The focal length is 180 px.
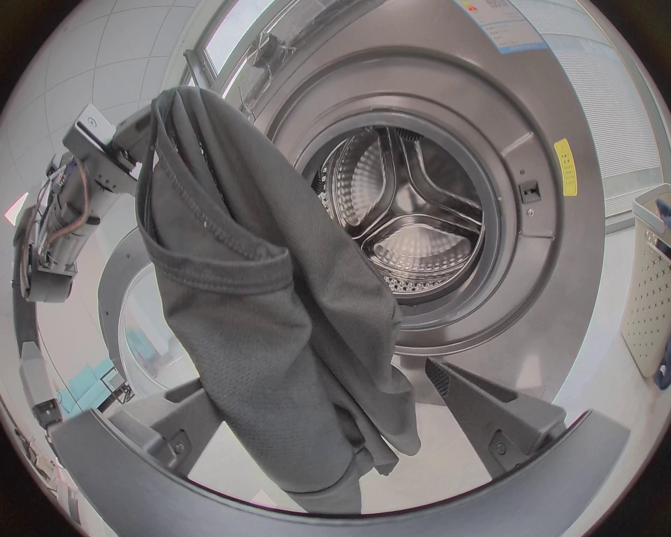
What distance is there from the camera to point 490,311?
0.663 ft

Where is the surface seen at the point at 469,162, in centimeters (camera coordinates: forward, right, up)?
(13.6, 13.1, 10.4)

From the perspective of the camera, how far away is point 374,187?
48.2 cm

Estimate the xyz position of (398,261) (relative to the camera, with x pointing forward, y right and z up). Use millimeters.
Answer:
(562, 199, 22)

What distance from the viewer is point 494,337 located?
7.95 inches

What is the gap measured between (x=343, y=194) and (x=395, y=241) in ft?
0.713

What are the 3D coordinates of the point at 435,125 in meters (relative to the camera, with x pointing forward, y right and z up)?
(0.136, 0.098, 0.141)

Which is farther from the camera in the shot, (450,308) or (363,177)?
(363,177)

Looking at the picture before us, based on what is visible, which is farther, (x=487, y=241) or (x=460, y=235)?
(x=460, y=235)

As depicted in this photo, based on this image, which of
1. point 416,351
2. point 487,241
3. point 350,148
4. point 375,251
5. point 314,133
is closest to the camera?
point 487,241

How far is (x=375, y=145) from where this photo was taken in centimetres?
43.0

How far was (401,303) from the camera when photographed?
13.14 inches

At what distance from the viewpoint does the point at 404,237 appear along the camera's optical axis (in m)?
0.515

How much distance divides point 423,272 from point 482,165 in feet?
1.398

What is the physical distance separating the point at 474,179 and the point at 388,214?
1.173 feet

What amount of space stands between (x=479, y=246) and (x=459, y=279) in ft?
0.206

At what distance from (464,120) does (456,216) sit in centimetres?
33.5

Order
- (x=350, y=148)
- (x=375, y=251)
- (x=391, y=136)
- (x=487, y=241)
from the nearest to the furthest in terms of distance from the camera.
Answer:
(x=487, y=241), (x=391, y=136), (x=350, y=148), (x=375, y=251)

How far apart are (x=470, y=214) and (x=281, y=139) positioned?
0.455 metres

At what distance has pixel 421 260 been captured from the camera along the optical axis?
51.9cm

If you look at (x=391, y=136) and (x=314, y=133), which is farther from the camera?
(x=391, y=136)

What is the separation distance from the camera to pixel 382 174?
44.9 centimetres

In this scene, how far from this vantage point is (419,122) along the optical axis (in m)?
0.141
